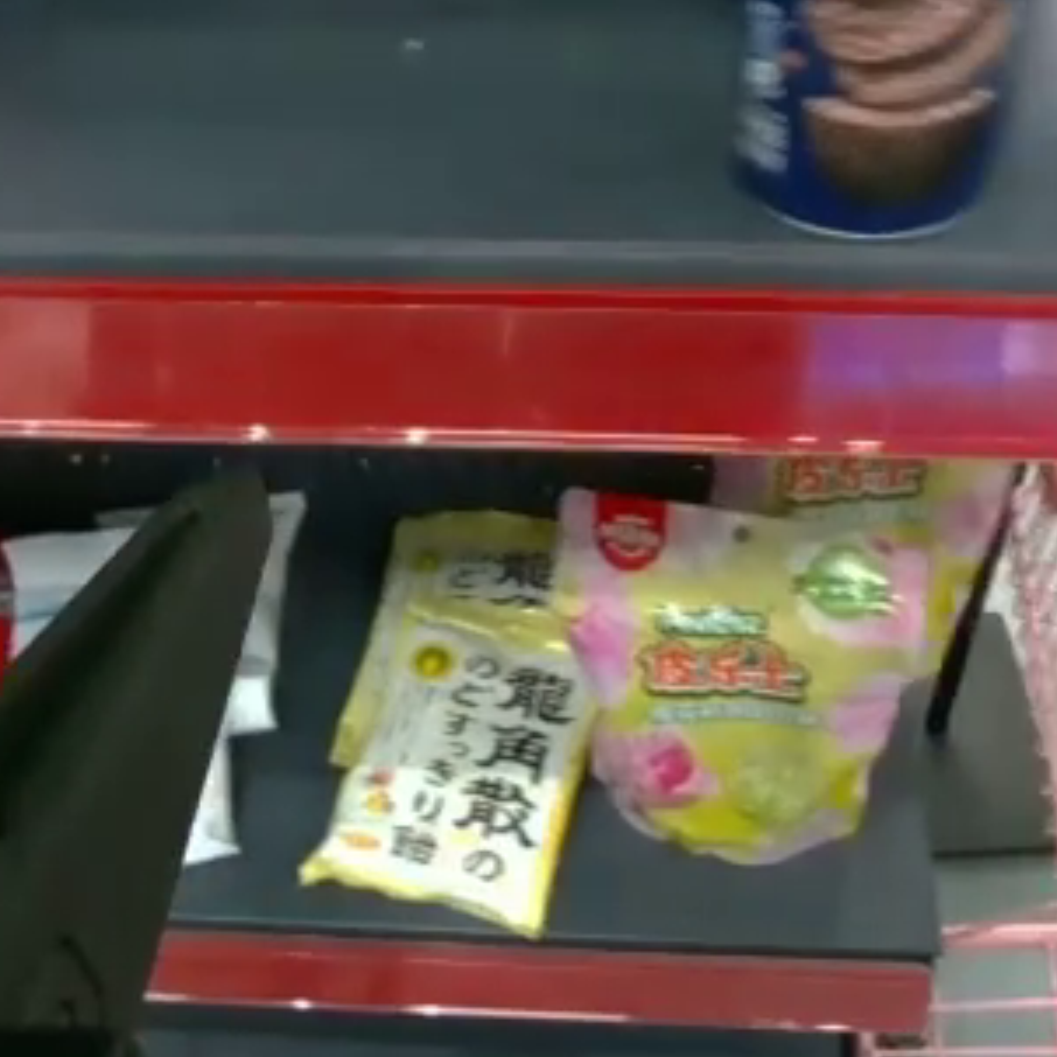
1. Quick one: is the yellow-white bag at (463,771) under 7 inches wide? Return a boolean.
True
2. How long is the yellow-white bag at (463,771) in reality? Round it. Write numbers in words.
Seven inches
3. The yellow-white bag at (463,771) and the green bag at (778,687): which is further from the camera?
The yellow-white bag
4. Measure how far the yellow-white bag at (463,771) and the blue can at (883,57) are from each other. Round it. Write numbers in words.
Eighteen inches
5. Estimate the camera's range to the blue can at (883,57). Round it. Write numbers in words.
Ten inches
